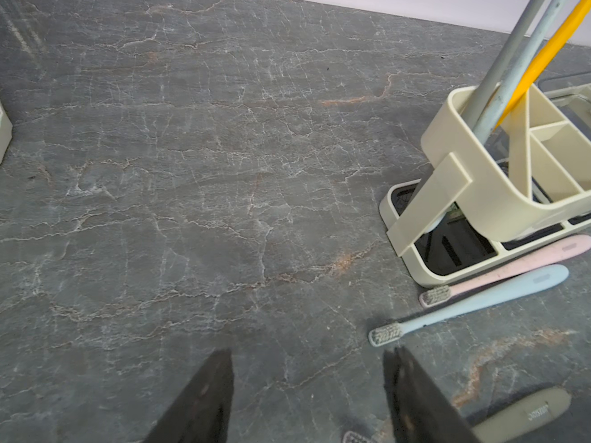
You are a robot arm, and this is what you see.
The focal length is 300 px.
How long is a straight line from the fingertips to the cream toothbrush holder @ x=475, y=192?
It's 0.126 m.
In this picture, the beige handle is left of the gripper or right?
The beige handle? right.
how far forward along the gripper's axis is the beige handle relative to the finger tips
Around 0.050 m forward.
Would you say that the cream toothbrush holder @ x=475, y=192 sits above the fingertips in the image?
Yes.
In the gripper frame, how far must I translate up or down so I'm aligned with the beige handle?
Looks like 0.119 m down.
